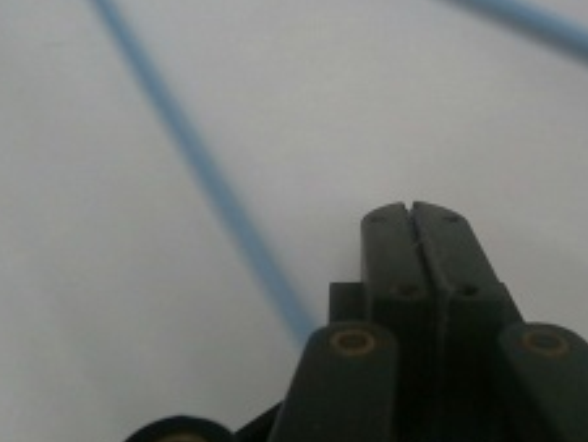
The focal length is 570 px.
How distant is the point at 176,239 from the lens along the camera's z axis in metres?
0.142

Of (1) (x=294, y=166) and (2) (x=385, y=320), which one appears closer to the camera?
(2) (x=385, y=320)

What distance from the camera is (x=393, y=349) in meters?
0.069

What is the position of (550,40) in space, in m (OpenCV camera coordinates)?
(0.061, -0.043, 0.128)

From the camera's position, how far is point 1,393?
5.69 inches

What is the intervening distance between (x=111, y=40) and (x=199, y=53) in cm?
2.7

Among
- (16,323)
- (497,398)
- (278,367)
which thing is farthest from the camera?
(16,323)

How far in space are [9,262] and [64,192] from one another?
0.022 m

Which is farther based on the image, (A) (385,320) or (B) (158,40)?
(B) (158,40)

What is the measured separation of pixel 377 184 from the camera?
132 mm

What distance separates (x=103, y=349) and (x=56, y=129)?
6.1 centimetres

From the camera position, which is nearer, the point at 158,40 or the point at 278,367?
the point at 278,367

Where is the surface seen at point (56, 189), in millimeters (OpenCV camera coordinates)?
(-61, -8, 155)

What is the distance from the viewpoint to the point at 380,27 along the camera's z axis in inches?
5.56

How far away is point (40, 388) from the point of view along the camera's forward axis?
14.2 cm

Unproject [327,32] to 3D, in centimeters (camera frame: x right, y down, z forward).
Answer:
(0.9, -4.8, 14.5)

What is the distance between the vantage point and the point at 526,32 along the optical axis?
0.130 m

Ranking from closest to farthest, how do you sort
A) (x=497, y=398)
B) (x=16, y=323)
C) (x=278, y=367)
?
(x=497, y=398) < (x=278, y=367) < (x=16, y=323)

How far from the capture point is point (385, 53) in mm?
139

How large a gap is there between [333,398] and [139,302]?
8.9cm

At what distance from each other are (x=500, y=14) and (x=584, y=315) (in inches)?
2.90

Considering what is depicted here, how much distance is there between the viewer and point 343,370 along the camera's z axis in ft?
0.217

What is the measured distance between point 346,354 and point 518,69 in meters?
0.092
